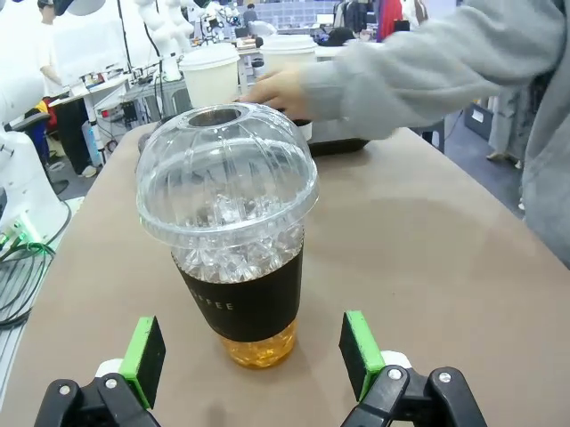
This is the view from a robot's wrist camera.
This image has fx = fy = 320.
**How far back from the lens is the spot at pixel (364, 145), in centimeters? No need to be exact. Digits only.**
50

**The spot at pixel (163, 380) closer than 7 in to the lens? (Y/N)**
N.

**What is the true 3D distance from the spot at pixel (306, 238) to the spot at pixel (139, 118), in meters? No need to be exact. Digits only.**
2.27

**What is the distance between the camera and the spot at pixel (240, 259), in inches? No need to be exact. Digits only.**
6

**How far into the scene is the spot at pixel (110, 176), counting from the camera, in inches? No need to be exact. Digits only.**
20

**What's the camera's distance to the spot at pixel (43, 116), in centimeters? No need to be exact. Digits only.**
244

